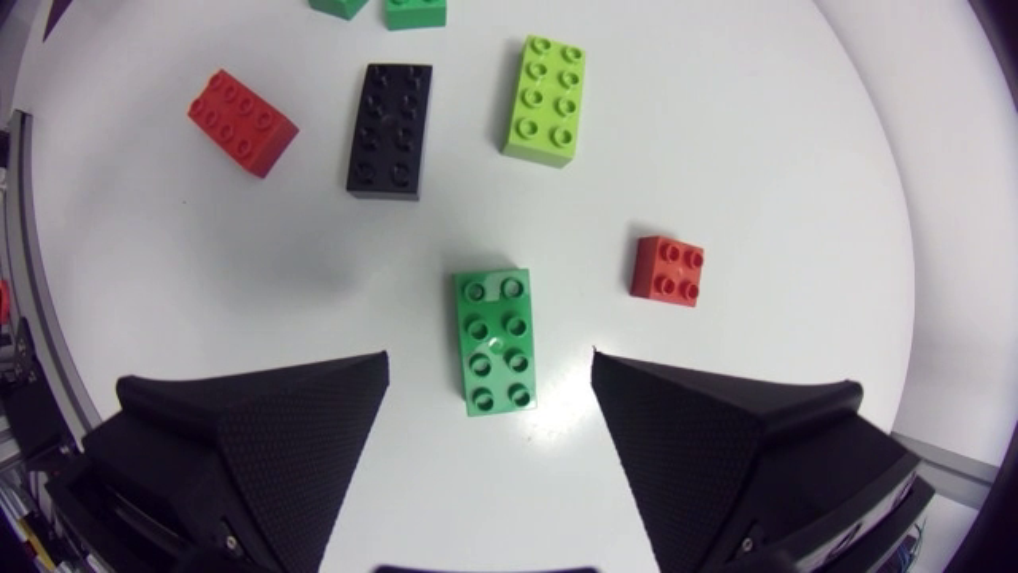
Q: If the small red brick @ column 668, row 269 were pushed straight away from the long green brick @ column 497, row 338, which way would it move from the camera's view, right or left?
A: right
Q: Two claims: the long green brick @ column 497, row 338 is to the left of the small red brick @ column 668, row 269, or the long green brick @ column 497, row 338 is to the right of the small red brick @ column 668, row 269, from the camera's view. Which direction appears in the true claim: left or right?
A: left
